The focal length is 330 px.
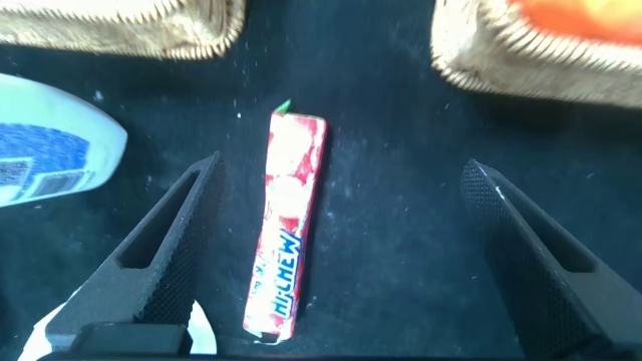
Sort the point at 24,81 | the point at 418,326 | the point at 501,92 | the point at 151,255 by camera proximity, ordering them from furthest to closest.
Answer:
the point at 418,326
the point at 501,92
the point at 24,81
the point at 151,255

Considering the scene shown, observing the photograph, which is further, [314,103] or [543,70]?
[314,103]

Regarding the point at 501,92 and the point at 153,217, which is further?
the point at 501,92

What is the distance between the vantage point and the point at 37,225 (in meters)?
0.20

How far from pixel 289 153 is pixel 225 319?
0.12 metres

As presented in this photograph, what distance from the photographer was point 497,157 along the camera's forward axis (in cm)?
18.3

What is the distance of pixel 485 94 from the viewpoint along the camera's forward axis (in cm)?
17.9

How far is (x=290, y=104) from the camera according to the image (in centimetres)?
18.6

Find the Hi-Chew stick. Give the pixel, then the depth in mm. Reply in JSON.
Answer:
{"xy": [286, 223], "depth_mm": 175}

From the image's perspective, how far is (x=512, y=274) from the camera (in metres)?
0.10

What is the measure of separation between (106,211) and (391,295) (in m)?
0.18

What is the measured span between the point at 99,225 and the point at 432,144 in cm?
20.8

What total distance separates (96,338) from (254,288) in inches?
4.96

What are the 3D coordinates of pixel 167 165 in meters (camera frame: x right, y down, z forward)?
(-0.091, -0.011, 0.195)

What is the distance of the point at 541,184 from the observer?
18.3cm

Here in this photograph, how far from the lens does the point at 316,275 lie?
0.651 ft

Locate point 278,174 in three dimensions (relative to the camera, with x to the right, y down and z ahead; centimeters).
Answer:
(-2.2, -0.5, 17.4)

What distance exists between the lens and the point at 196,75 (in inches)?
7.38
